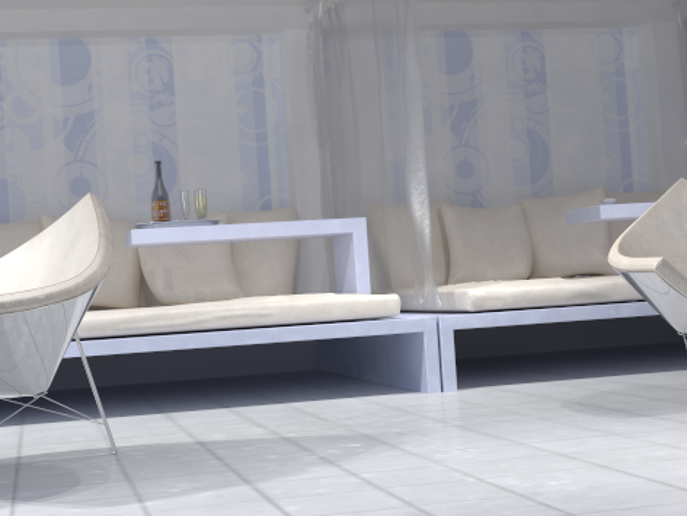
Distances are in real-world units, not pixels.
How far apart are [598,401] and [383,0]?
2.15 m

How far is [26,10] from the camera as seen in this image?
6.76m

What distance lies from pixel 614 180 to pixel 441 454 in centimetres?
473

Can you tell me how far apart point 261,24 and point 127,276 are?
61.8 inches

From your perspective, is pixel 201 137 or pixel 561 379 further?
pixel 201 137

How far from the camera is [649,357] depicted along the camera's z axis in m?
6.33

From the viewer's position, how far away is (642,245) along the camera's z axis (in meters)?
4.51

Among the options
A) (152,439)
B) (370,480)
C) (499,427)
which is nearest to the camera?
(370,480)

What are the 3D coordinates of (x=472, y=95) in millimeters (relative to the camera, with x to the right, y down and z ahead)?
(750, -946, 7533)

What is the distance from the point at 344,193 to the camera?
642 centimetres

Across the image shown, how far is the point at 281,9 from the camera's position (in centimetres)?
708

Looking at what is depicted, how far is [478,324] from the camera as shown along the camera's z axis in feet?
16.9

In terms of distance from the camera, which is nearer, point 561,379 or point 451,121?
point 561,379

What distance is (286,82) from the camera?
7154 mm

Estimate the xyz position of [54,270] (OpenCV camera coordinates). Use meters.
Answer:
(-0.82, 0.04, 3.65)

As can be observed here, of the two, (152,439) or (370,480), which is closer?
(370,480)

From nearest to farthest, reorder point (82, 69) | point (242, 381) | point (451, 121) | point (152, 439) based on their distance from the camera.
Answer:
point (152, 439)
point (242, 381)
point (82, 69)
point (451, 121)

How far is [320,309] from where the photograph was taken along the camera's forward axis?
16.5 ft

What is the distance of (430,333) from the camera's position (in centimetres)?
511

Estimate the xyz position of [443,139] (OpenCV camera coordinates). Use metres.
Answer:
(0.58, -0.69, 7.48)

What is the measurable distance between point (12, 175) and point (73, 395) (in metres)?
1.39

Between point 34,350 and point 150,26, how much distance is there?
399cm

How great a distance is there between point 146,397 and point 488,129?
9.21ft
